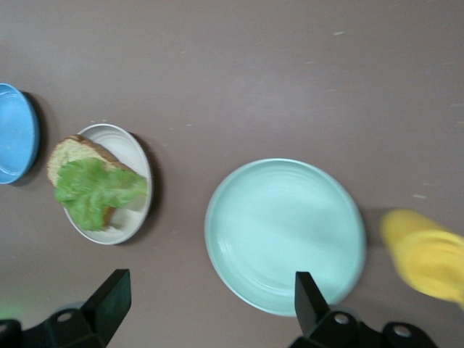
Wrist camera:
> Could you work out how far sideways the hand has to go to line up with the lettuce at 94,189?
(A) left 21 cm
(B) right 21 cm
(A)
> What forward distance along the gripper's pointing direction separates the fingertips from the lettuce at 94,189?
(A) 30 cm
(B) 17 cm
(A)
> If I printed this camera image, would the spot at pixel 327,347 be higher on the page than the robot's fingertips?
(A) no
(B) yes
(A)
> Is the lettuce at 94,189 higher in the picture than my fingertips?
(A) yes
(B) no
(A)
